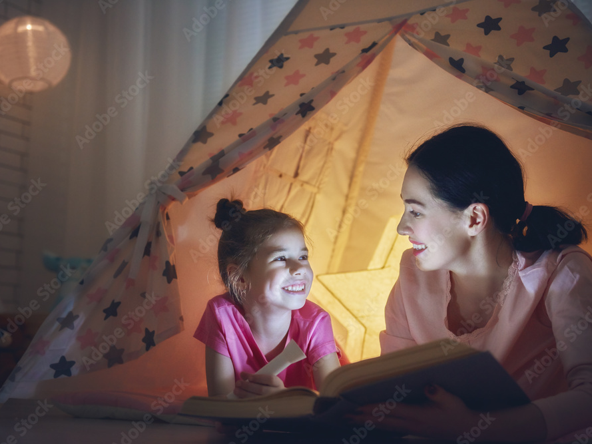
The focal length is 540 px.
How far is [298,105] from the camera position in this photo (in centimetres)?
136

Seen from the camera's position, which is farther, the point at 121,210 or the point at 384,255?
the point at 121,210

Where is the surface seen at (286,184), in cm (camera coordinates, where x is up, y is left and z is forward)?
(13, 3, 182)

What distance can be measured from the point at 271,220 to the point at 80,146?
1.73 m

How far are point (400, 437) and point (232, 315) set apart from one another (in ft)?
1.76

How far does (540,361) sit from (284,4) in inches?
78.1

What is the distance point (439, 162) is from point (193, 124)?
1645 millimetres

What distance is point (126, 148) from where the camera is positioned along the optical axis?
2.64 m

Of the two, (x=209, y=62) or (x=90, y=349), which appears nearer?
(x=90, y=349)

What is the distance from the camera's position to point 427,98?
185cm

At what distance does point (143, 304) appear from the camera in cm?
130

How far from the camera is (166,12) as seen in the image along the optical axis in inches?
105

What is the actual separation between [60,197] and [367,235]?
1.62 m

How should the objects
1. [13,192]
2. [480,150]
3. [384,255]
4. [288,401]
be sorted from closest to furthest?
1. [288,401]
2. [480,150]
3. [384,255]
4. [13,192]

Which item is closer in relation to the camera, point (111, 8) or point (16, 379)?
point (16, 379)

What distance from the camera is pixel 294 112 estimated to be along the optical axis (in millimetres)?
1358

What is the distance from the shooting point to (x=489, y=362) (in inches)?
26.2

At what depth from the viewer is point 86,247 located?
2658 millimetres

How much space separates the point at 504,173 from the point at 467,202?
10 cm

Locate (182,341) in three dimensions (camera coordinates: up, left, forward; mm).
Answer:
(-340, 323, 1528)

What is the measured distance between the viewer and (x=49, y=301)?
2564 millimetres

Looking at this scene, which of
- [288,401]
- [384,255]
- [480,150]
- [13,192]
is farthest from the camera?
[13,192]

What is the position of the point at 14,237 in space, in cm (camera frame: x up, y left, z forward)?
(-7, 136, 257)
